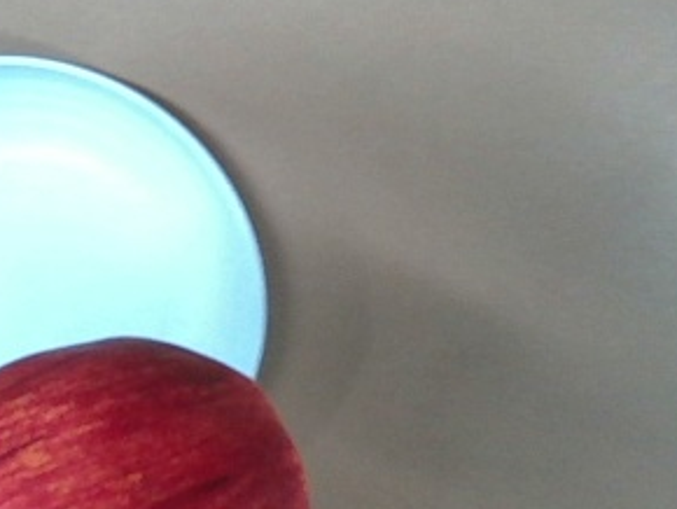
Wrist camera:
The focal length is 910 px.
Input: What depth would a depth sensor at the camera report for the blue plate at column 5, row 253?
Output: 0.365 meters
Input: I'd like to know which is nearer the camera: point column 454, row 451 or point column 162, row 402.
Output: point column 162, row 402
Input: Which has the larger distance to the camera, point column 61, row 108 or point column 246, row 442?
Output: point column 61, row 108
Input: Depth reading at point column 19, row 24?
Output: 0.349 meters
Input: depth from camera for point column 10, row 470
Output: 0.128 meters
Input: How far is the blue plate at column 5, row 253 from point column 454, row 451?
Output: 0.215 meters
